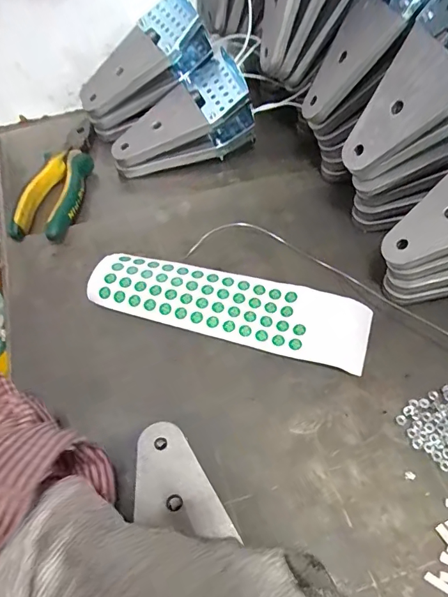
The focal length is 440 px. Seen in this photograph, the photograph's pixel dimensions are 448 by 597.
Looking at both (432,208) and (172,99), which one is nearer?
(432,208)

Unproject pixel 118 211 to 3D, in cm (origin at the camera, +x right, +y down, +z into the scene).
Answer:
(-9.9, -8.0, 42.3)

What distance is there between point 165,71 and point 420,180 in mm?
259

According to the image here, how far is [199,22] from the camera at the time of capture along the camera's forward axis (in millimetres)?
429

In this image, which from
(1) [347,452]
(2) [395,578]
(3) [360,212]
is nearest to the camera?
(2) [395,578]

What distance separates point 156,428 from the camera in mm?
268

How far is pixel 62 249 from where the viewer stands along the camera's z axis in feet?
1.287

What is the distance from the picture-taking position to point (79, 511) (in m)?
0.189

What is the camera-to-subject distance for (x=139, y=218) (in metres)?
0.412

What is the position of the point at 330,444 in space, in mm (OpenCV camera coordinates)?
(72, 99, 284)

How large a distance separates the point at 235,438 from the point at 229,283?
124 millimetres

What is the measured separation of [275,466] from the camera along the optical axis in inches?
10.99

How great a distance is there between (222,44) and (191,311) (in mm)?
278

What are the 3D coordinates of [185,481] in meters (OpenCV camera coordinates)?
(-0.023, 0.109, 0.250)

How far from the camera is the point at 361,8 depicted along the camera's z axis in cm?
35.4

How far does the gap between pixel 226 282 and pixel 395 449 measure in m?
0.175

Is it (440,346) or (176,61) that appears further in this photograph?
(176,61)

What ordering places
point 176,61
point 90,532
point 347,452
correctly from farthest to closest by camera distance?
point 176,61, point 347,452, point 90,532

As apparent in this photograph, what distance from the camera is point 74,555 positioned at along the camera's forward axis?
171mm

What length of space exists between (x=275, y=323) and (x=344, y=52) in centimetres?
21.9

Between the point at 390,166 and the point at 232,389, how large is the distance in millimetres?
205

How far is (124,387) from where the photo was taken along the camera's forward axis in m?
0.315

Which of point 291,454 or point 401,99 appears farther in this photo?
point 401,99
